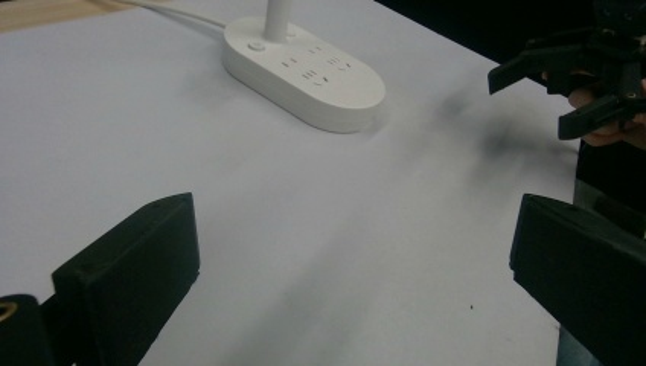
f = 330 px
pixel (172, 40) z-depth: 34.7 centimeters.
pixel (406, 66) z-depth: 43.5 centimeters.
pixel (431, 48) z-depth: 49.5 centimeters.
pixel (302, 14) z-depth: 46.4 centimeters.
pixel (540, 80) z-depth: 52.3 centimeters.
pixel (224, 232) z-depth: 21.7 centimeters.
